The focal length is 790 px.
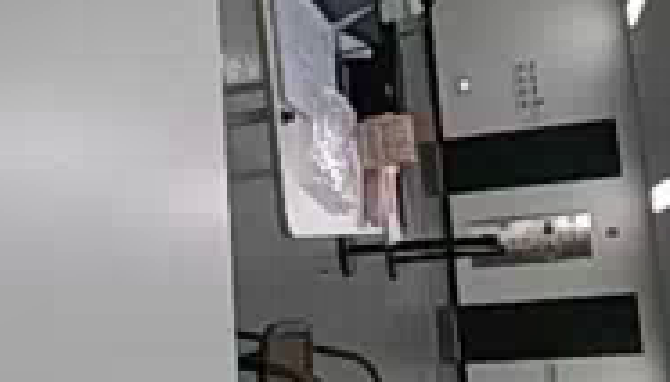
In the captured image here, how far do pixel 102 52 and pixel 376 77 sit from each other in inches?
49.06

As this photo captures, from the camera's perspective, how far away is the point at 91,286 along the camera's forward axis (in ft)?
1.47

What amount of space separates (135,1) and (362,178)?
126.5cm

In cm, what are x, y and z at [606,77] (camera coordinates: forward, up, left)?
(935.9, 134.4, -320.9)

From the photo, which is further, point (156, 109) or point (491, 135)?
point (491, 135)

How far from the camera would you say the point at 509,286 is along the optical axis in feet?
32.18

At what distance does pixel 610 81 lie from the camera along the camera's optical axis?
9.37 metres

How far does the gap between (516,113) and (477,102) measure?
492 mm

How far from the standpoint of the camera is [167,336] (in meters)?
0.53

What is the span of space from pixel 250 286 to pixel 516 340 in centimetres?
722.8

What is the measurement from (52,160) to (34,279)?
67 mm

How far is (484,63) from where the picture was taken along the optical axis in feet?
31.40

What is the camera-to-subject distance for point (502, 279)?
9.81 meters

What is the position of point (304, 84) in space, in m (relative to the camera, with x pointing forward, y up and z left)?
(1.351, 0.183, 0.054)

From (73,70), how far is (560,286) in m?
9.79

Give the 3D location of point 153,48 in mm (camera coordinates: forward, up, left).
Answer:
(565, 103, 133)

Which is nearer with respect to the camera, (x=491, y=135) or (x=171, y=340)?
(x=171, y=340)

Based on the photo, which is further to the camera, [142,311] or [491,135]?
[491,135]

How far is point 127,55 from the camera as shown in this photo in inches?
20.66

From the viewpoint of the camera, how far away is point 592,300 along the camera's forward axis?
967.2cm

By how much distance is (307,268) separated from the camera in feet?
13.57
